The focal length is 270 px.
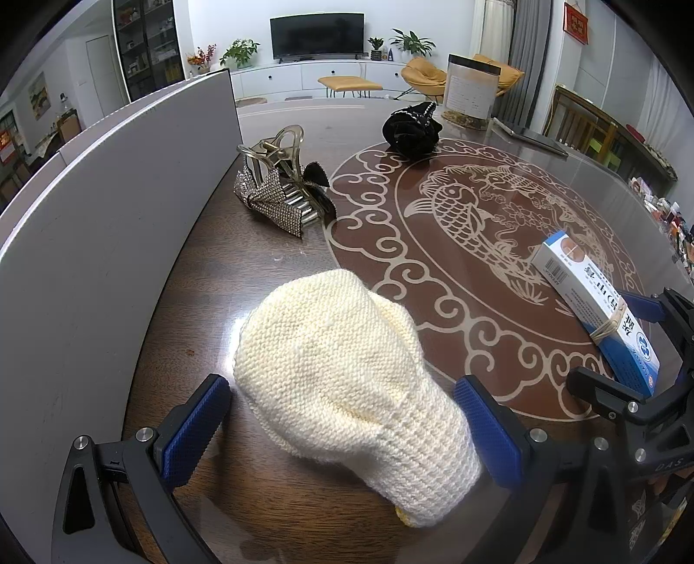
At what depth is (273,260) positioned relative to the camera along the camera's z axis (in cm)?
15.9

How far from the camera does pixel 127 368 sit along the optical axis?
4.26 inches

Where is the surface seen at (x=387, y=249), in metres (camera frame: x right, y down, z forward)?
(0.030, -0.032, 0.163)

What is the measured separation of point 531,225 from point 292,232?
0.662 ft

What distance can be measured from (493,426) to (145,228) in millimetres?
192

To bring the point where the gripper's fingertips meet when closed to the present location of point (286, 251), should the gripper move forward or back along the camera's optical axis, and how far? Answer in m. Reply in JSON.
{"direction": "forward", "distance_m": 0.032}

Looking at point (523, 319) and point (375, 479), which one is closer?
point (375, 479)

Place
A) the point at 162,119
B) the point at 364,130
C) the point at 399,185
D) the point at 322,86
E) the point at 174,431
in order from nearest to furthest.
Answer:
1. the point at 174,431
2. the point at 162,119
3. the point at 399,185
4. the point at 364,130
5. the point at 322,86

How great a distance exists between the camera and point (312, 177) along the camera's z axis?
0.562ft

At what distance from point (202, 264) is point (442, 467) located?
17.1 cm

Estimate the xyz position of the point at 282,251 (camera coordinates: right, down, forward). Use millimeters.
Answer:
(-36, -31, 163)

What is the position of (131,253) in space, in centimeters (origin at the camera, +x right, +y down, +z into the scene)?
(-11.4, -2.6, 11.2)

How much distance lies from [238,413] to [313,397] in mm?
55

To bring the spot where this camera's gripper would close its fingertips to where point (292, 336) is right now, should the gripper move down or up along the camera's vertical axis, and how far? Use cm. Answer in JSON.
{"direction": "up", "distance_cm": 2.4}

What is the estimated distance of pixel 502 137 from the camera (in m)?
0.32

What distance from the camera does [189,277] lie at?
152 millimetres

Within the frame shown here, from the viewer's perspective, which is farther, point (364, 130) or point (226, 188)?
point (364, 130)

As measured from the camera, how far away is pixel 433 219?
181 mm

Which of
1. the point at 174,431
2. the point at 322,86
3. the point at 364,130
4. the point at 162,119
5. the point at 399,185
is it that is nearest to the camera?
the point at 174,431

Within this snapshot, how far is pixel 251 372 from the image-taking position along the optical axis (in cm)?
7.8

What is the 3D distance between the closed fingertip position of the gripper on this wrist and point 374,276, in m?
0.06

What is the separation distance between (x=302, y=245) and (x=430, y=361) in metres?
0.10

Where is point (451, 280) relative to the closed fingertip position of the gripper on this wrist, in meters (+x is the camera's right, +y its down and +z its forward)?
(0.067, -0.047, 0.019)

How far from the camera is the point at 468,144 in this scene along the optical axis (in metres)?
0.28

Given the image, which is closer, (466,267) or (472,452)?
(472,452)

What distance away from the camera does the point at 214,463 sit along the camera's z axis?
9.4 centimetres

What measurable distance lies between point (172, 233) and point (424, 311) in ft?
0.55
